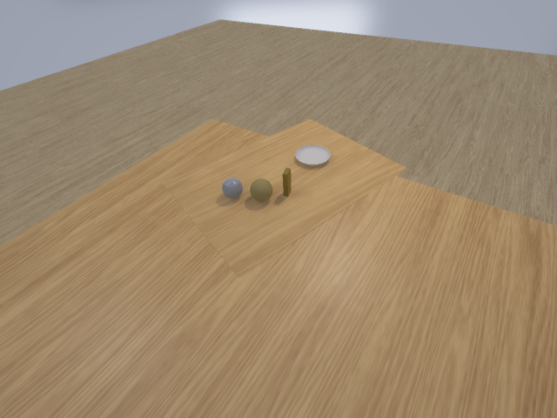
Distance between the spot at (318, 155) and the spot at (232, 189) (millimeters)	225
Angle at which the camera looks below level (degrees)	44
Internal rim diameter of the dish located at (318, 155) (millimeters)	74
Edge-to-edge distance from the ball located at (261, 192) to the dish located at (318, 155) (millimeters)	107
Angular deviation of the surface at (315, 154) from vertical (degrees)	88
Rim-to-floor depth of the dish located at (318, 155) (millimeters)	9
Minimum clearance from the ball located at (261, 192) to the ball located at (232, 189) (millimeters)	15
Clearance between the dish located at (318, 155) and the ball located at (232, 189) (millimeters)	142
